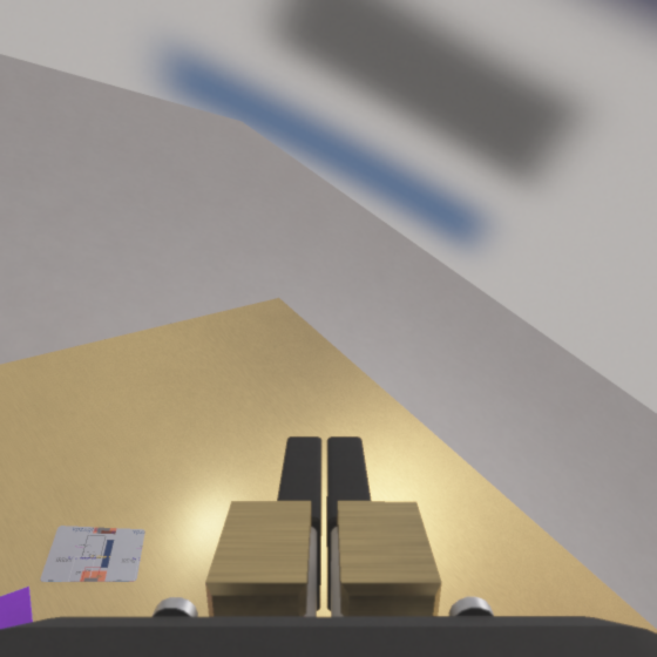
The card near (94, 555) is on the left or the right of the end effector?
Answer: Left.
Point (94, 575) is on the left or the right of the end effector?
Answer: Left.
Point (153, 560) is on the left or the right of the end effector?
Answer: Left.
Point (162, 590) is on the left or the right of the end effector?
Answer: Left.
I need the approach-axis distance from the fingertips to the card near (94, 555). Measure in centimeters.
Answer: 25.1 centimeters.
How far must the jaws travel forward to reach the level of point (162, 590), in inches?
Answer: 9.5 inches.
